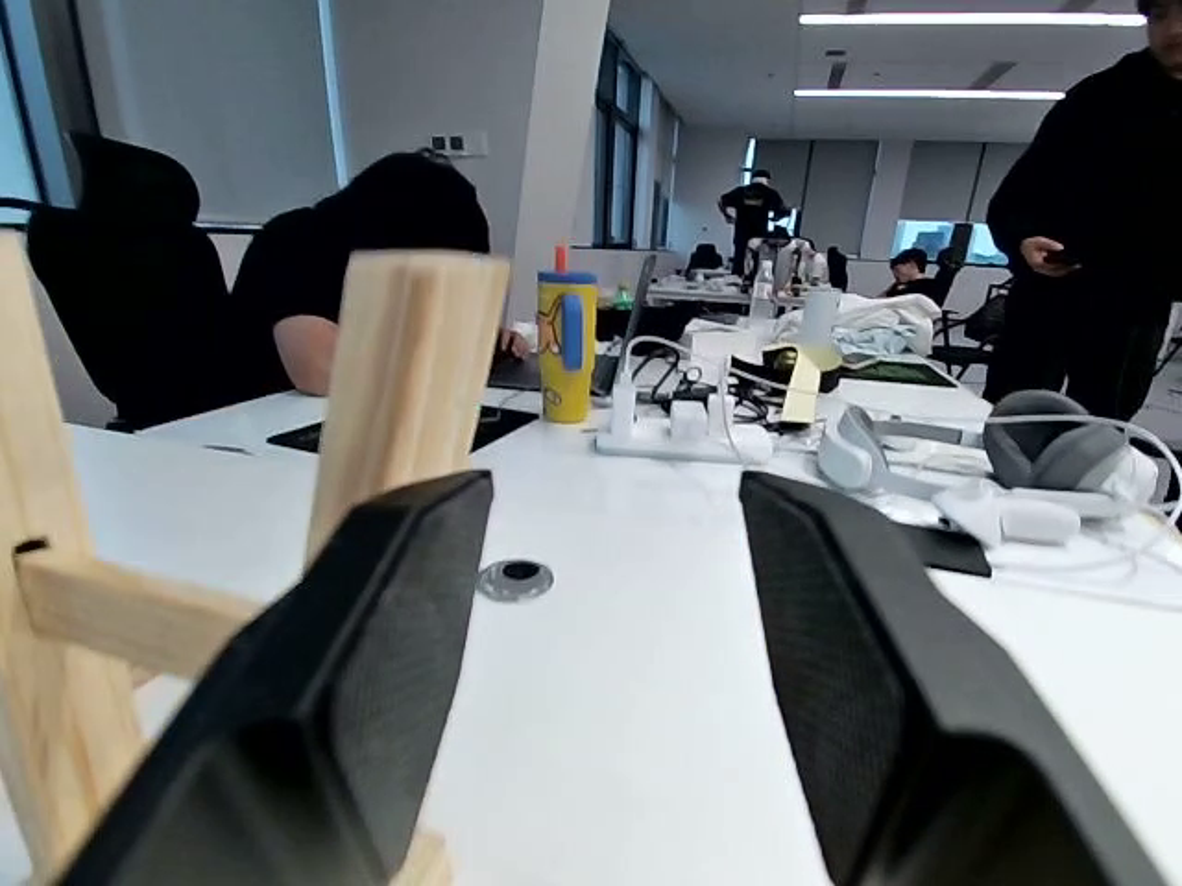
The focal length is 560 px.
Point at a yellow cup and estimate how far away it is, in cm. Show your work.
Pixel: (567, 296)
Edges: (540, 347), (593, 347)
Size in the image = 593 − 540 = 53 px
Actual size ≈ 7.6 cm
Depth = focal length × actual size / size in the image = 560 × 7.6 / 53 = 80.3 cm
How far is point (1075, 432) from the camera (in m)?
0.545
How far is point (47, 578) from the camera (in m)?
0.139
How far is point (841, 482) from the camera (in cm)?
62.7
